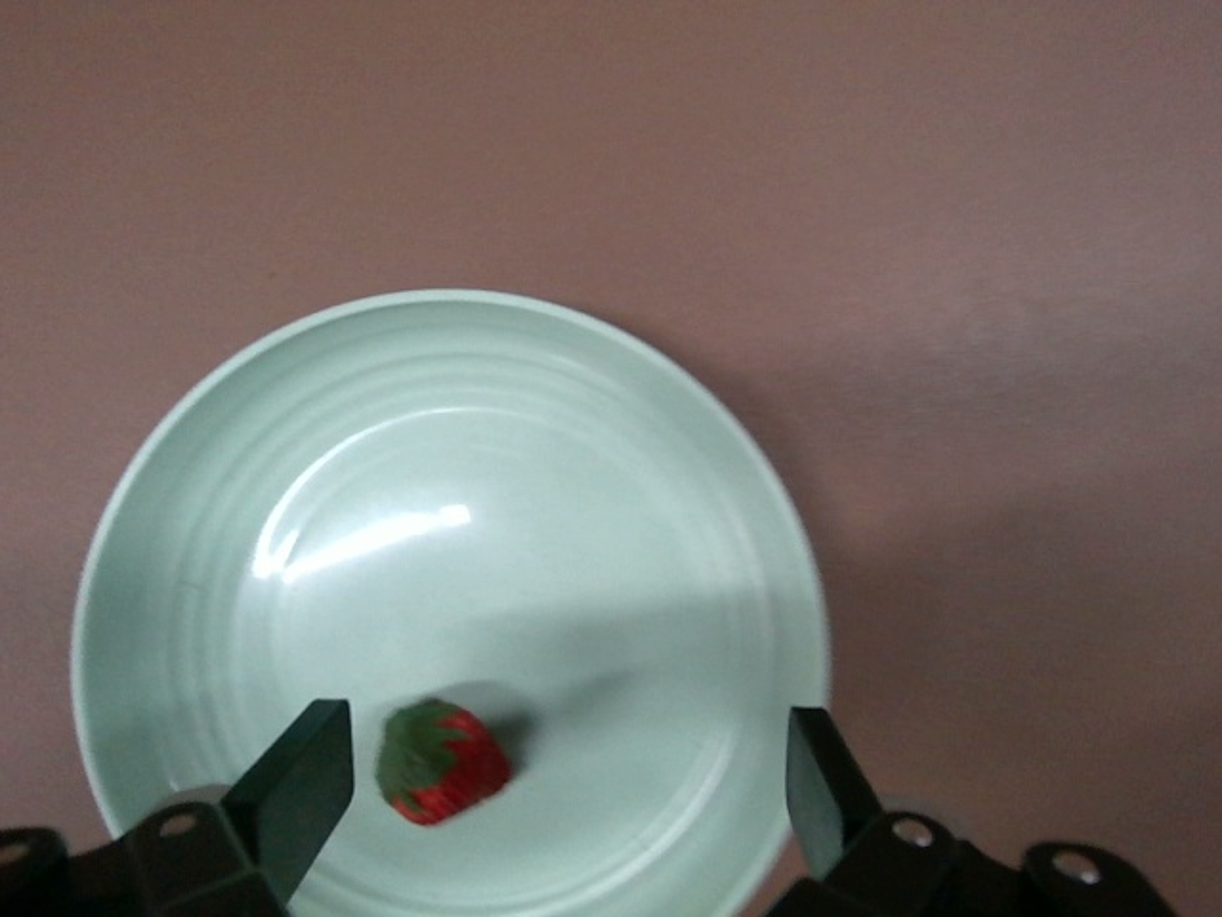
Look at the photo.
Question: What's the minimum gripper opening that fits around the small red strawberry?
Answer: Approximately 1.2 inches.

Question: Tell me the distance from the camera to the small red strawberry.
Answer: Approximately 7.4 inches.

